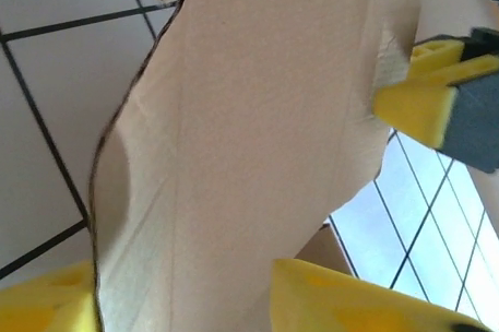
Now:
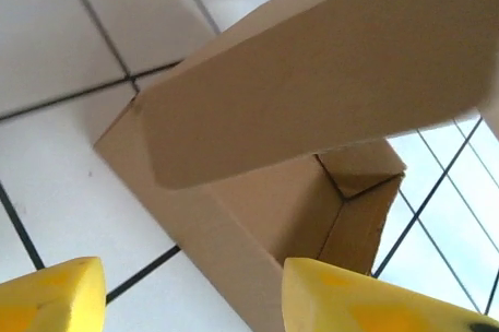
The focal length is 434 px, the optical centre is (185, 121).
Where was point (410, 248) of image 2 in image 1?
[401, 285]
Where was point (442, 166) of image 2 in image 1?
[427, 203]
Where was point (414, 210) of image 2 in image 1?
[406, 249]
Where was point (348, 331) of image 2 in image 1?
on the gripper
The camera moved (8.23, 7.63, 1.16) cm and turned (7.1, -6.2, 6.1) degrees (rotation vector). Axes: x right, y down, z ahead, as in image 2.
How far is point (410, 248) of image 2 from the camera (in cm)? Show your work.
Match in image 1: (401, 285)
Lens distortion: small
Without the rotation = (401, 285) rotated by (-7.1, 6.2, -6.1) degrees = (500, 333)
Parallax in x = 500 − 410 = 90 px
Pixels from centre = 500 − 185 = 315 px
Depth = (focal length × move right − pixels from centre × move ahead) / parallax = (434 × 8.23 − 315 × 1.16) / 90 = (3571.82 − 365.4) / 90 = 3206.42 / 90 = 35.6 cm
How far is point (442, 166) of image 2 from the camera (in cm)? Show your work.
Match in image 1: (427, 203)
Lens distortion: small
Without the rotation = (427, 203) rotated by (-7.1, 6.2, -6.1) degrees = (513, 237)
Parallax in x = 513 − 442 = 71 px
Pixels from centre = 513 − 185 = 328 px
Depth = (focal length × move right − pixels from centre × move ahead) / parallax = (434 × 8.23 − 328 × 1.16) / 71 = (3571.82 − 380.48) / 71 = 3191.34 / 71 = 44.9 cm
